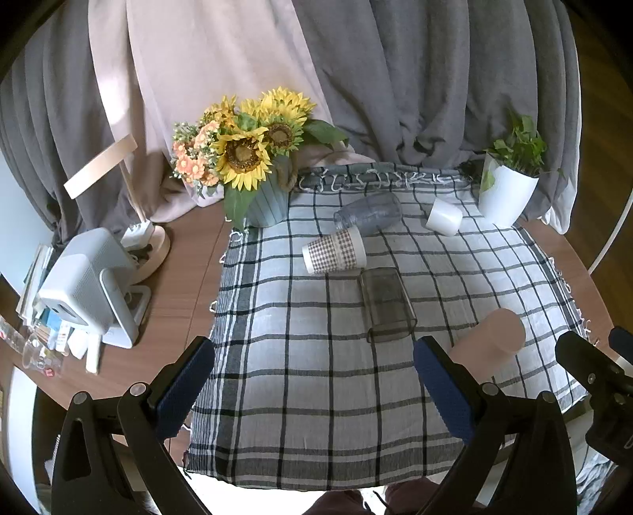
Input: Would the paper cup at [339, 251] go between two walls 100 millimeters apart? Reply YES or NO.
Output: YES.
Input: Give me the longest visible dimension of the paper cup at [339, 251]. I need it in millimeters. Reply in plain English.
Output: Looks like 94 millimeters.
